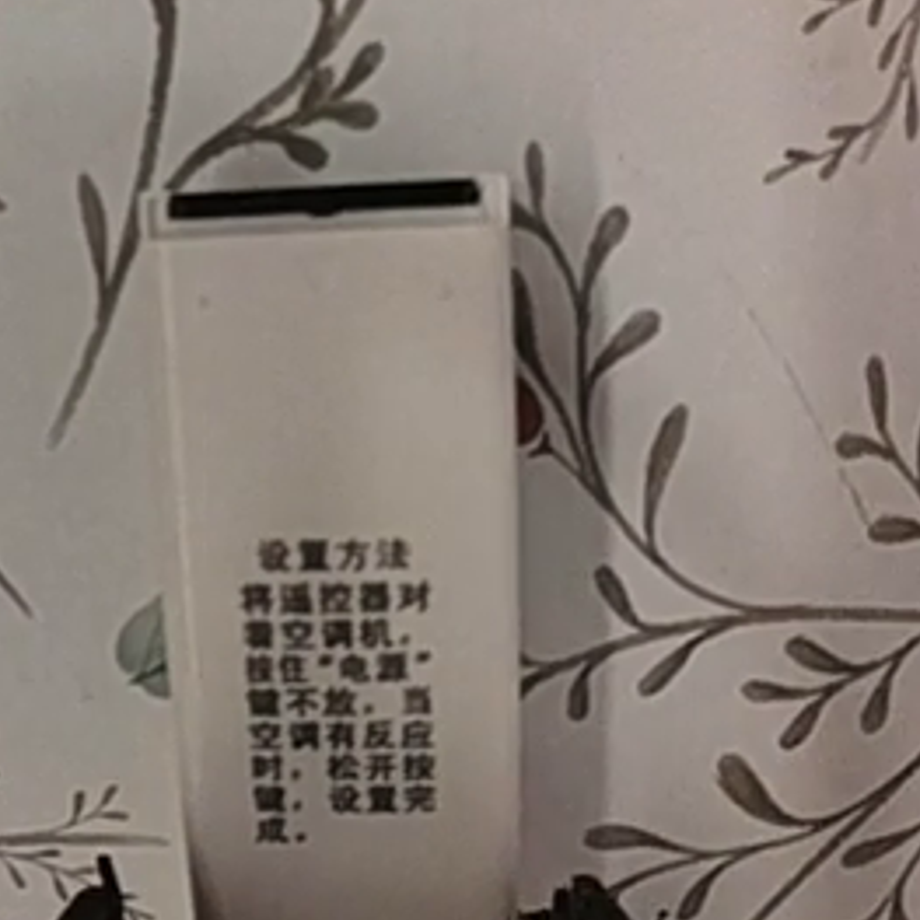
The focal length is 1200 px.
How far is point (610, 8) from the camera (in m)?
0.112
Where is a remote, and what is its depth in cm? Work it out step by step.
Position in the image: (334, 505)
Edge pixels: (171, 685), (517, 670)
Apparent span = √((517 − 171)² + (685 − 670)²) = 346 px
Actual span ≈ 2.8 cm
Depth = focal length × actual span / apparent span = 1200 × 2.8 / 346 = 9.7 cm
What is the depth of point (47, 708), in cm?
12.1
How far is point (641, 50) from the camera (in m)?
0.112
